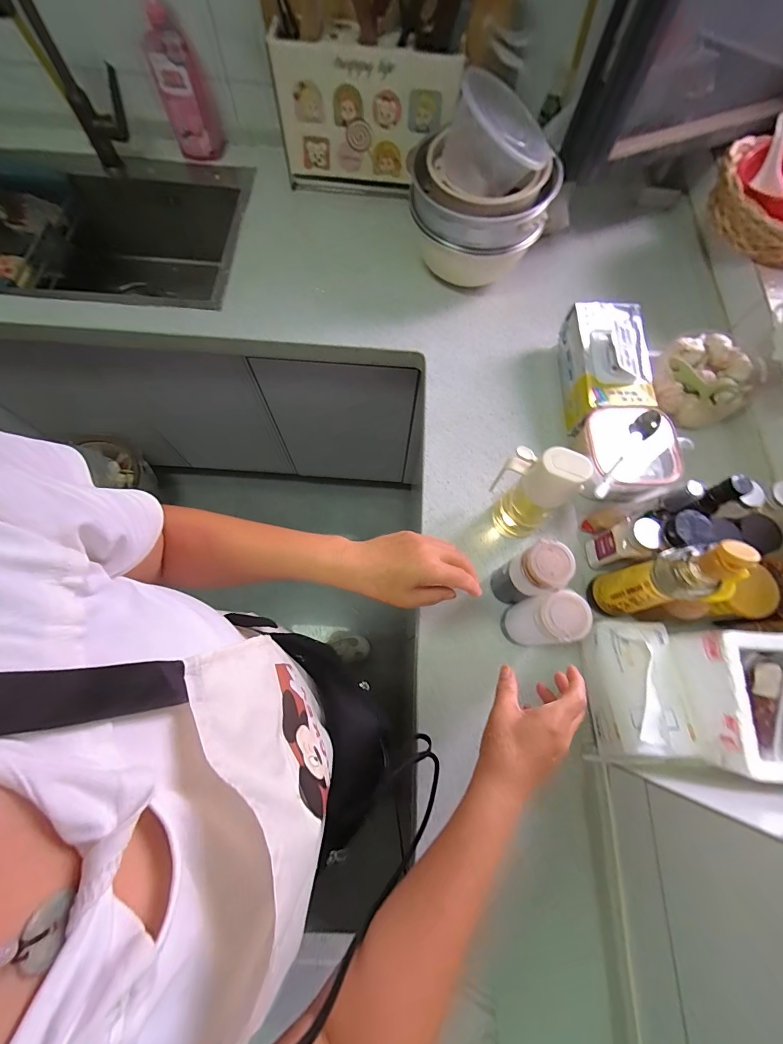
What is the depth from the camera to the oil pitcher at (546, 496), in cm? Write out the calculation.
Edges: (495, 530), (583, 455)
Actual size parallel to the image plane: about 16.9 cm
Size in the image = sqrt((583 - 495)^2 + (530 - 455)^2) = 116 px
Focal length: about 390 px
Depth = focal length * actual size / size in the image = 390 * 16.9 / 116 = 56.8 cm
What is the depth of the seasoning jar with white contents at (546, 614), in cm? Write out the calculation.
Edges: (500, 626), (592, 612)
Actual size parallel to the image plane: about 12.3 cm
Size in the image = sqrt((592 - 500)^2 + (626 - 612)^2) = 93 px
Depth = focal length * actual size / size in the image = 390 * 12.3 / 93 = 51.6 cm
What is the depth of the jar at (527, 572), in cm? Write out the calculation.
Edges: (489, 583), (574, 556)
Actual size parallel to the image plane: about 12.3 cm
Size in the image = sqrt((574 - 489)^2 + (583 - 556)^2) = 89 px
Depth = focal length * actual size / size in the image = 390 * 12.3 / 89 = 53.9 cm
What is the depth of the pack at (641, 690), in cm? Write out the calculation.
Edges: (620, 620), (645, 762)
Actual size parallel to the image plane: about 18.8 cm
Size in the image = sqrt((645 - 620)^2 + (762 - 620)^2) = 144 px
Depth = focal length * actual size / size in the image = 390 * 18.8 / 144 = 50.9 cm
